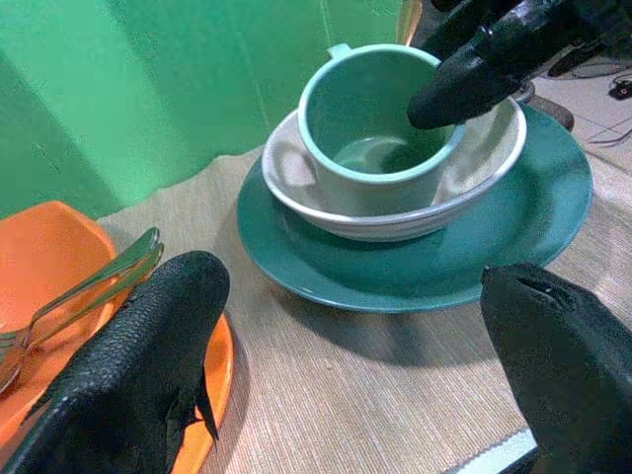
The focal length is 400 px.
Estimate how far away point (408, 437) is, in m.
0.189
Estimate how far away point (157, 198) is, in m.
0.376
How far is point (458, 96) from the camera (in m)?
0.171
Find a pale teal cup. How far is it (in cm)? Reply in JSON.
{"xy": [378, 165], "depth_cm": 24.6}
